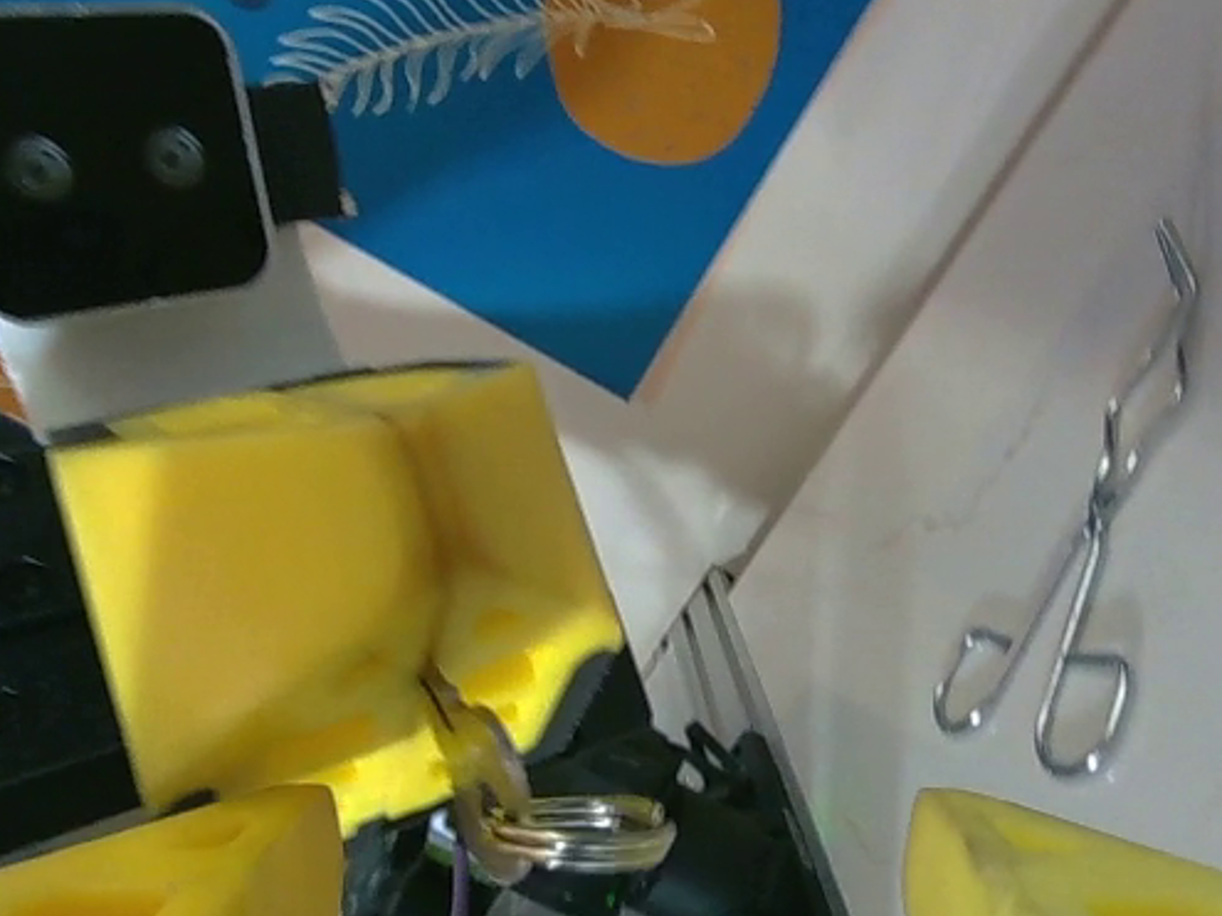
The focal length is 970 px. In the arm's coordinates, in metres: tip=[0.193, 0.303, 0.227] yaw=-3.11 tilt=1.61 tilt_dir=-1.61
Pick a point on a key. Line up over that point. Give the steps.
Key: at (472, 746)
Going straight down, the gripper lands at: (623, 833)
Gap right in the picture: about -0.007 m
Gap up in the picture: about 0.011 m
Picture right, in the arm's axes = (cos(yaw), sin(yaw)) = (cos(-3.11), sin(-3.11)) = (-1.000, -0.032)
Picture up, in the arm's axes = (-sin(yaw), cos(yaw)) = (0.032, -1.000)
Move = gap right * picture right + gap up * picture up = -0.007 * (-1.000, -0.032) + 0.011 * (0.032, -1.000) = (0.007, -0.011) m
Target = tip + move = (0.193, 0.303) + (0.007, -0.011) = (0.200, 0.292) m
Distance to move = sqrt(0.007^2 + (-0.011)^2) = 0.013 m
Already lined up (within 0.02 m)? 0.013 < 0.02, so yes
